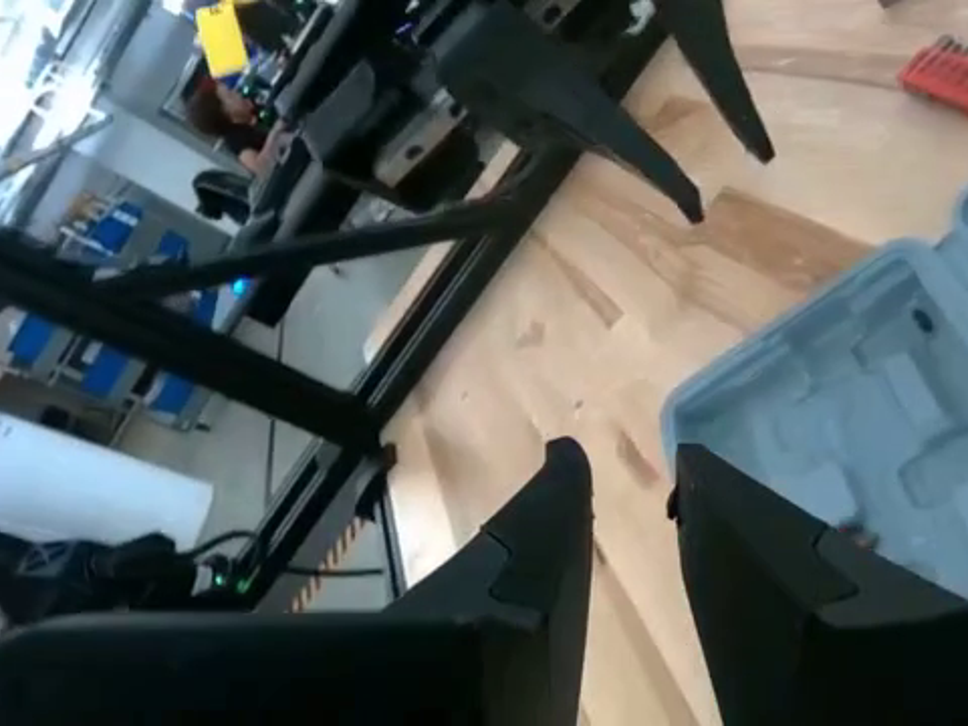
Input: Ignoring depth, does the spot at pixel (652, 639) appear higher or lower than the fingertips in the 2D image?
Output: The spot at pixel (652, 639) is lower in the 2D image.
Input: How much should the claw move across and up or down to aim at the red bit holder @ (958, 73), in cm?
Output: Approximately 14.7 cm to the right and 7.4 cm up.
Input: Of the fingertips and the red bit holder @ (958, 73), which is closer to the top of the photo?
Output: The red bit holder @ (958, 73) is nearer the top of the photo than the fingertips.
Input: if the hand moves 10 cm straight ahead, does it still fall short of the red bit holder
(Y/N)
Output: Y
